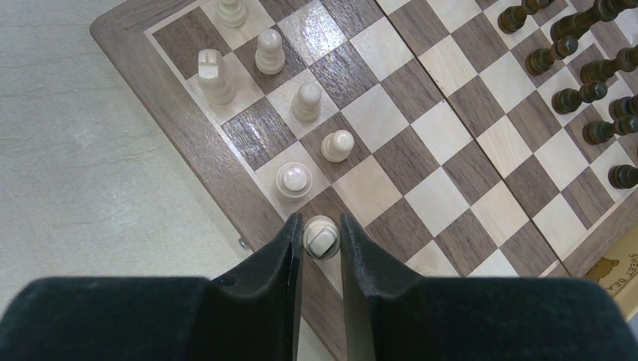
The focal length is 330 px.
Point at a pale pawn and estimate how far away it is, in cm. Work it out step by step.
Location: (268, 56)
Endpoints: (256, 51), (283, 51)
Size in the image = 283 - 256 = 27 px
Actual size: about 1.3 cm
Depth = focal length * actual size / size in the image = 330 * 1.3 / 27 = 15.9 cm
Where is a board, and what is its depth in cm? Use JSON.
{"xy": [426, 186], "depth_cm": 19.2}
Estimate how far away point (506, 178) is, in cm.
20.1
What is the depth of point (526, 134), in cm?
20.5
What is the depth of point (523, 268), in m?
0.198
